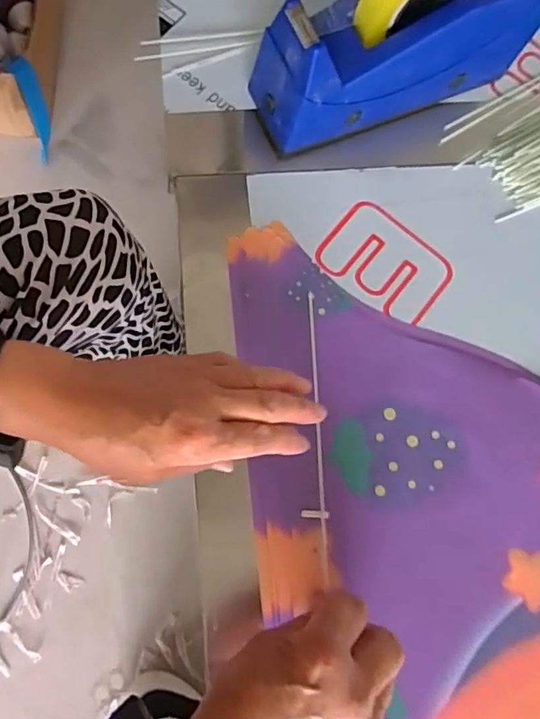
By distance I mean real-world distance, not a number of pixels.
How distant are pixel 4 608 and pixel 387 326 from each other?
0.67 meters

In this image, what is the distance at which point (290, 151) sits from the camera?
1.372 ft

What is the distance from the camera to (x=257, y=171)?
423 millimetres

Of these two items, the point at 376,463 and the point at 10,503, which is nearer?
the point at 376,463

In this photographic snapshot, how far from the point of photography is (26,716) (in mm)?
671

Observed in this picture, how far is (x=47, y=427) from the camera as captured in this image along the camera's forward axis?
10.80 inches

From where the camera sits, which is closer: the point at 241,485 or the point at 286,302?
the point at 286,302

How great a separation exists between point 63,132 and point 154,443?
2.620 feet

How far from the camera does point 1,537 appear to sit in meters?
0.74

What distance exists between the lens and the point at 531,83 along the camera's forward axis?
0.48 metres

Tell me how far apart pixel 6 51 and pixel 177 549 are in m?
0.78

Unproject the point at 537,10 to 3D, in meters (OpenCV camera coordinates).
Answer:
(0.182, -0.248, 0.396)

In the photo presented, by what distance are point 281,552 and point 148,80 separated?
2.747 feet

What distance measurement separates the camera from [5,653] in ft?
2.31

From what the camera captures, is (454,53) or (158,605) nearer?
(454,53)

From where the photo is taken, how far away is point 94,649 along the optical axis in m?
0.73

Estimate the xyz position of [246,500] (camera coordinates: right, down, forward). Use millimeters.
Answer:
(-37, 172, 669)

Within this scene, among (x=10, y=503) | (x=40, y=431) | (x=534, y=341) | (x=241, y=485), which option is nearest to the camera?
(x=40, y=431)

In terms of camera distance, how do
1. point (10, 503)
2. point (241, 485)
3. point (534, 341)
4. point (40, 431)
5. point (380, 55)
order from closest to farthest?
1. point (40, 431)
2. point (380, 55)
3. point (534, 341)
4. point (241, 485)
5. point (10, 503)

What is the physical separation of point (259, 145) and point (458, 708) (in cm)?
41.8

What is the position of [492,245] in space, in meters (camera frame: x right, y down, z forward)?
(0.165, -0.090, 0.439)

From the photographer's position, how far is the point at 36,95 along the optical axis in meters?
0.76

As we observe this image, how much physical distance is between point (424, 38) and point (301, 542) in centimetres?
34.7
